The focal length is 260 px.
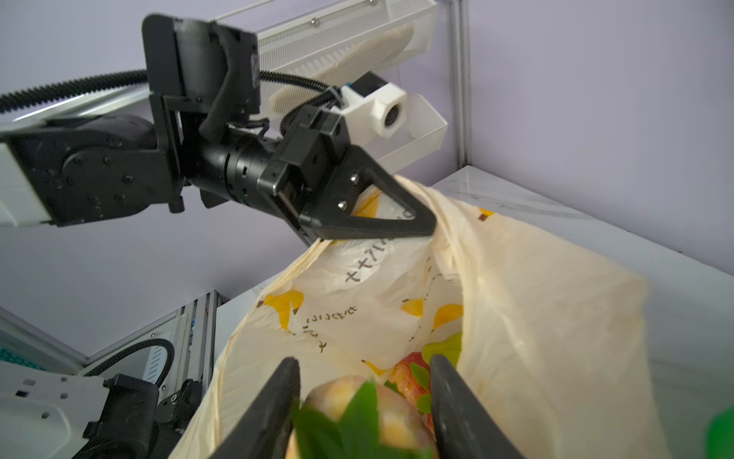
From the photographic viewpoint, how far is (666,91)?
330 millimetres

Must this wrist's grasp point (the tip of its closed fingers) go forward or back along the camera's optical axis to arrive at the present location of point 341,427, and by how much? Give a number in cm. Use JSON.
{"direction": "back", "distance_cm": 2.8}

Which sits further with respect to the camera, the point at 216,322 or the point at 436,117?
the point at 216,322

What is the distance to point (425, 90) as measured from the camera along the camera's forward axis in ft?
1.972

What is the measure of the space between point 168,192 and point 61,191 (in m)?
0.055

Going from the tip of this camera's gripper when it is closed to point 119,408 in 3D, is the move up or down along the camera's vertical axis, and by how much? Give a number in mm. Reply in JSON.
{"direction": "down", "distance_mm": 141}

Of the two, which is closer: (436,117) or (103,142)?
(103,142)

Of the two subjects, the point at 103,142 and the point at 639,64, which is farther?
the point at 639,64

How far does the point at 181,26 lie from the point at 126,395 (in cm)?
36.6

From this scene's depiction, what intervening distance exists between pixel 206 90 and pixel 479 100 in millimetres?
605

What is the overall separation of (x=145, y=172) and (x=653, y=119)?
58.2 cm

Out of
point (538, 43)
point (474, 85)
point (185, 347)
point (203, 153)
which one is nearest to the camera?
point (203, 153)

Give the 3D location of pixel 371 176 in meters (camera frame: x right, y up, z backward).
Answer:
(0.007, 0.030, -0.183)

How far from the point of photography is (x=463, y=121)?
26.03 inches

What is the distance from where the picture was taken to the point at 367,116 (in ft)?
0.680

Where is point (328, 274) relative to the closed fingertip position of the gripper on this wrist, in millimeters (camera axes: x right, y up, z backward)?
(-22, 16, -84)

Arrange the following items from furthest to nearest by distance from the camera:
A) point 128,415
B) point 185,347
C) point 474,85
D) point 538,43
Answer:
point 474,85, point 185,347, point 538,43, point 128,415

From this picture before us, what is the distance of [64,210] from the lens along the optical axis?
16.6cm

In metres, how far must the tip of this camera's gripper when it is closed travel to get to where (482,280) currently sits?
0.088

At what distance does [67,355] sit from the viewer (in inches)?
20.62

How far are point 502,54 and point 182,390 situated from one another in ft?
2.642

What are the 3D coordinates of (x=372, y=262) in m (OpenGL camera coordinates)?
(0.007, -0.027, -0.179)

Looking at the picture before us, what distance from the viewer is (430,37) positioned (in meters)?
0.413

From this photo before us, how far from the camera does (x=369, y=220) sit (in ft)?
0.558

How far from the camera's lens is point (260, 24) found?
0.422m

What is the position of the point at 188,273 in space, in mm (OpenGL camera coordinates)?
(-385, -107, -569)

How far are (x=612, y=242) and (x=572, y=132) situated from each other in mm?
184
